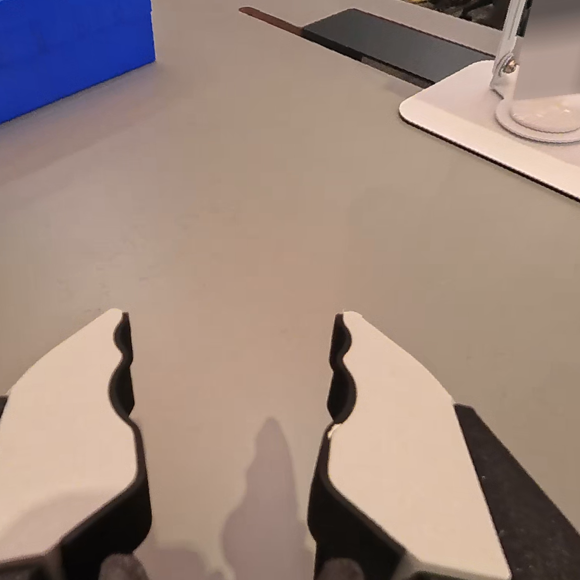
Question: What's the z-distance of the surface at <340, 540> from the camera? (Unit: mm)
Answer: 68 mm or so.

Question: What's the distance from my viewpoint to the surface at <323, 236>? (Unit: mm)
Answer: Estimated at 344 mm.

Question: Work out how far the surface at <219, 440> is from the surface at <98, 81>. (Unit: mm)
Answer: Roughly 476 mm.

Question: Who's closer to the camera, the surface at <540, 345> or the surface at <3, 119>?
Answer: The surface at <540, 345> is closest.

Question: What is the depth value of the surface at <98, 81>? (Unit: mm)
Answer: It's about 512 mm away.

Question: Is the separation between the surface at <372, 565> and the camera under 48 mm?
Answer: no

